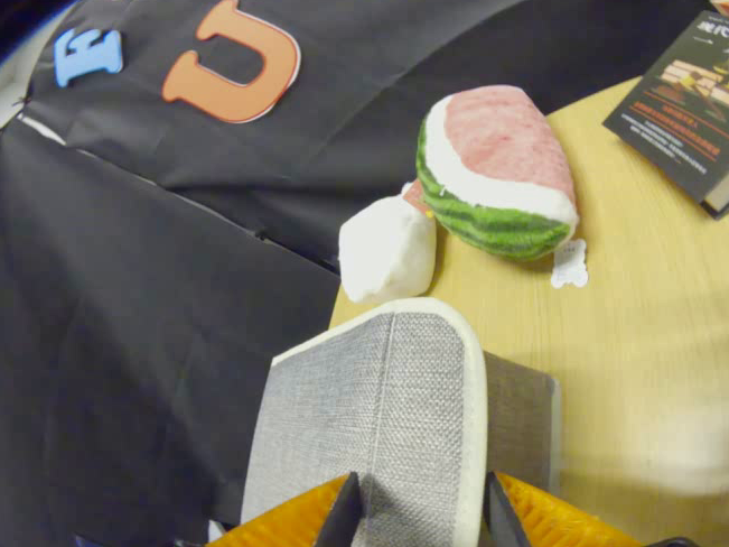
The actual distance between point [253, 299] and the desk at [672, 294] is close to 94.6 centimetres.
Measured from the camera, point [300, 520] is 8.9 centimetres away.
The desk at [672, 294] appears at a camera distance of 20.3 centimetres.
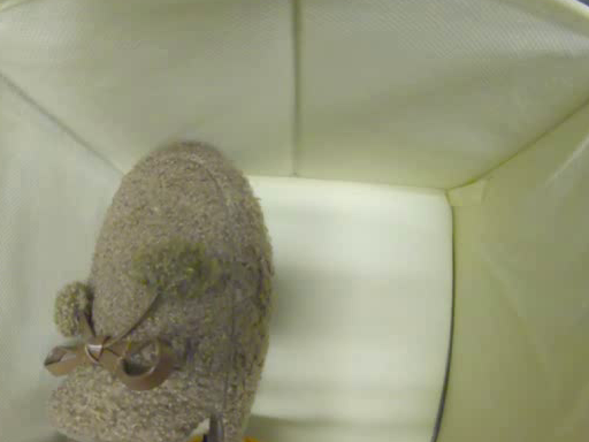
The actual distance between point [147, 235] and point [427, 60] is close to 12.1 centimetres.
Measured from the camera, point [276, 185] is 19.9 centimetres away.
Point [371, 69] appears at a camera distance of 10.0 centimetres.
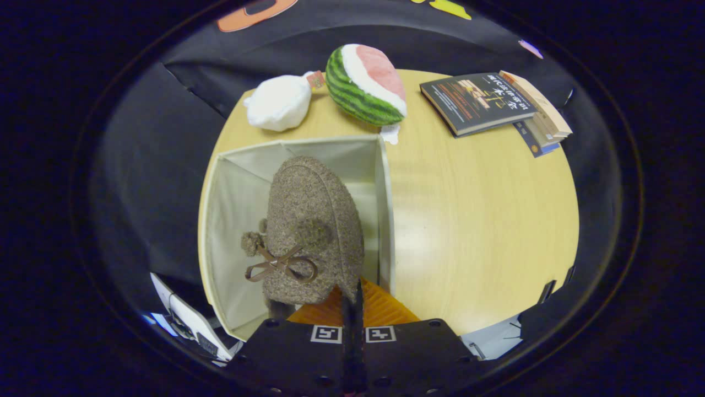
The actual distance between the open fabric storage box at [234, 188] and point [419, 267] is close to 31.2 centimetres.
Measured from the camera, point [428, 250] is 26.9 centimetres away.
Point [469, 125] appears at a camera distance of 26.8 centimetres.
